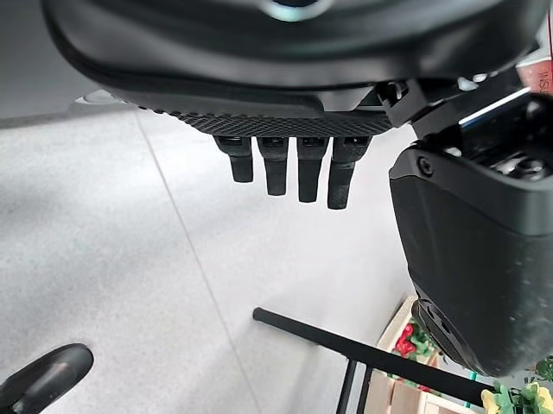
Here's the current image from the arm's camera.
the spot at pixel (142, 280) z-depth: 0.486 m.
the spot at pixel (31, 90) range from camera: 0.169 m.
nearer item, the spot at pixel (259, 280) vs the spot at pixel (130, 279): The spot at pixel (130, 279).
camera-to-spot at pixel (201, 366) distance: 0.557 m.
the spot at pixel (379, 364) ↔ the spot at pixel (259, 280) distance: 0.338 m.
